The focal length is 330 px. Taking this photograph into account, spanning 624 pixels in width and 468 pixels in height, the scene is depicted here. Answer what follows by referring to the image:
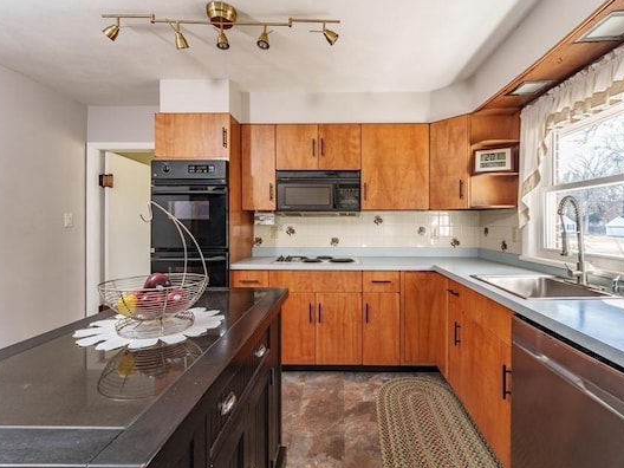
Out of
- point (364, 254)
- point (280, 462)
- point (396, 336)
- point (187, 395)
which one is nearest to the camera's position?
point (187, 395)

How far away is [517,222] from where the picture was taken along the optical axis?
2378 millimetres

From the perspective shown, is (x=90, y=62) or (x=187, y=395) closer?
(x=187, y=395)

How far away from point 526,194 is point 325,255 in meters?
1.67

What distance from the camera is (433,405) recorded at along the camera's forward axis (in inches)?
82.6

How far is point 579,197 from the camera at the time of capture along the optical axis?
189 cm

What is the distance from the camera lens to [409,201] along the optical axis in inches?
109

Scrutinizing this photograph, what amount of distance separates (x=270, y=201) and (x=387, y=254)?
3.87 feet

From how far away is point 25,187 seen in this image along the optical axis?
8.74ft

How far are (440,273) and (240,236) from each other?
1651mm

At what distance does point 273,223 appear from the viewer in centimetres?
310

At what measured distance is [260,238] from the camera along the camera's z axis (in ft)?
10.4

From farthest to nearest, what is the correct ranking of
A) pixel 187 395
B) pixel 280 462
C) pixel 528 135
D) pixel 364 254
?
pixel 364 254 > pixel 528 135 > pixel 280 462 > pixel 187 395

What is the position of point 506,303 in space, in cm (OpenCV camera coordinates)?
(85, 30, 140)

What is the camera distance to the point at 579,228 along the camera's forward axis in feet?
5.05

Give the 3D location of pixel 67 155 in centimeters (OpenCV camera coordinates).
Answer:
(-220, -71, 307)

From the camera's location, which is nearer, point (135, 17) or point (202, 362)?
point (202, 362)

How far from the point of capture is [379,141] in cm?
277

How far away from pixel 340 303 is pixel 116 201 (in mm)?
2655

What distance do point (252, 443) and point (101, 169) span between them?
10.7 ft

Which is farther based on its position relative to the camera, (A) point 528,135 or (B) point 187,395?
(A) point 528,135

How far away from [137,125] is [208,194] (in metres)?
1.36

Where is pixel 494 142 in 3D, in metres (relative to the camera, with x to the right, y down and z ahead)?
(1.37, -0.68, 2.38)
